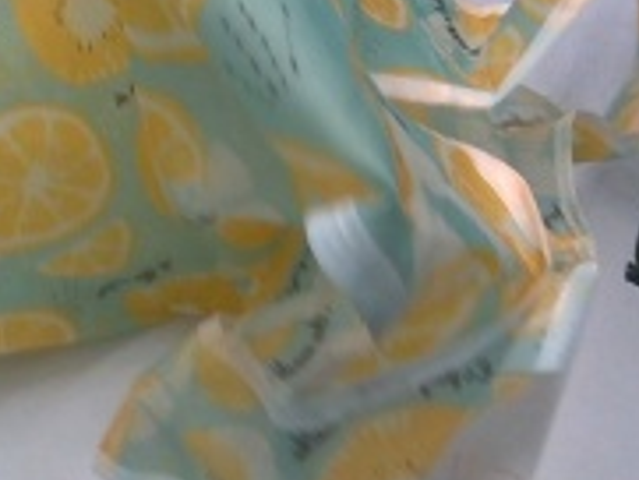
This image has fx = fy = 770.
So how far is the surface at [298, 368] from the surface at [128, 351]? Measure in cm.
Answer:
8.7 centimeters
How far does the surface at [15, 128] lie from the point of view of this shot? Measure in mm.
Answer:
230 millimeters
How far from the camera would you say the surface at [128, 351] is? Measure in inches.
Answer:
11.6 inches
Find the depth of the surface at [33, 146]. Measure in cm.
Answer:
23.5 centimeters
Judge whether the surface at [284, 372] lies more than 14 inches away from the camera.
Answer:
no
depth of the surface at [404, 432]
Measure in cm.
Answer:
25.6 centimeters
